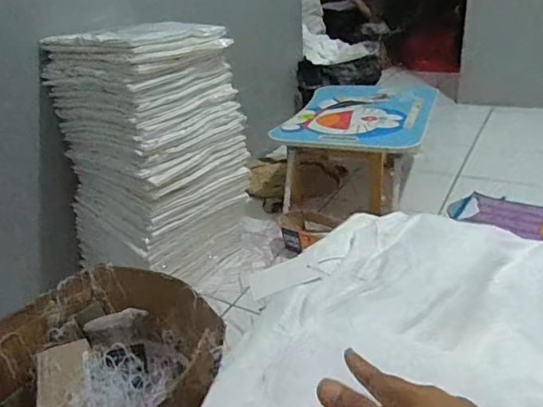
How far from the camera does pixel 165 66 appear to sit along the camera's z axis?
3.136 feet

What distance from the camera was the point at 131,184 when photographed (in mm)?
988

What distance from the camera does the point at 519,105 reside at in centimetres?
256.0

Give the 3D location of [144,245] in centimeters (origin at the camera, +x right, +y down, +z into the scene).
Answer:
(-27.2, 8.8, 99.3)

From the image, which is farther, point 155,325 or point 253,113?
point 253,113

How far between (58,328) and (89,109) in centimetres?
50.2

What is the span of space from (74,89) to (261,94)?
1214 millimetres

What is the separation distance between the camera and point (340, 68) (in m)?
2.199

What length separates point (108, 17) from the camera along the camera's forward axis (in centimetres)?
151.6

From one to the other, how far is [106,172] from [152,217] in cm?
15.9

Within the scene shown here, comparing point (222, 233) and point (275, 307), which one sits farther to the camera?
point (222, 233)

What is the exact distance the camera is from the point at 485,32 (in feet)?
8.060

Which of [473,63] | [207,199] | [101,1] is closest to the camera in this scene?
[207,199]

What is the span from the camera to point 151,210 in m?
0.987

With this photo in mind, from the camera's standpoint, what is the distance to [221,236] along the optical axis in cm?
122.1

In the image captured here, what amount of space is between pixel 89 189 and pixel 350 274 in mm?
767

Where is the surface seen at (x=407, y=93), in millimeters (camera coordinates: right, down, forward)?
(432, -368, 1672)

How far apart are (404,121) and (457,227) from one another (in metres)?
0.908

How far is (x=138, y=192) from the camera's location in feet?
3.234

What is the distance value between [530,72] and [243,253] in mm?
1868

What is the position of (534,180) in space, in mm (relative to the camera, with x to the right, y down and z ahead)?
(791, -80, 1664)

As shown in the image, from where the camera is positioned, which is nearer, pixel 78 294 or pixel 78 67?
pixel 78 294

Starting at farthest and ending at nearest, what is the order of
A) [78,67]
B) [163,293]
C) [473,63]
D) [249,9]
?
[473,63]
[249,9]
[78,67]
[163,293]
